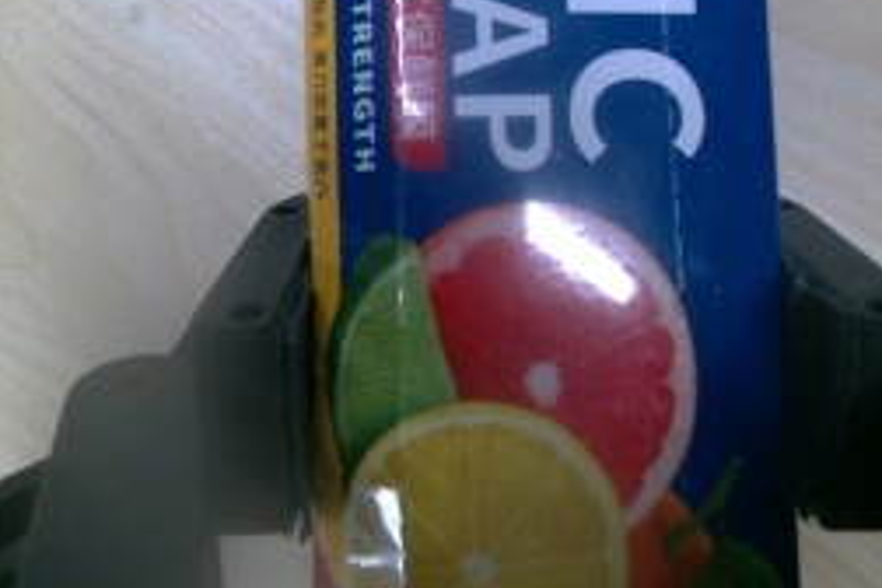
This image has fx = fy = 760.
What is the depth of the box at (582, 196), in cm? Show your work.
Actual size ≈ 4.2 cm
Endpoints: (313, 202), (775, 193)
Size in pixels = √((775 - 313)² + (202 - 193)²) = 462 px
Depth = focal length × actual size / size in pixels = 760 × 4.2 / 462 = 6.9 cm
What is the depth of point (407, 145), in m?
0.06
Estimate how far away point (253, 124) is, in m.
0.13
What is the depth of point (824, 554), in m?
0.12
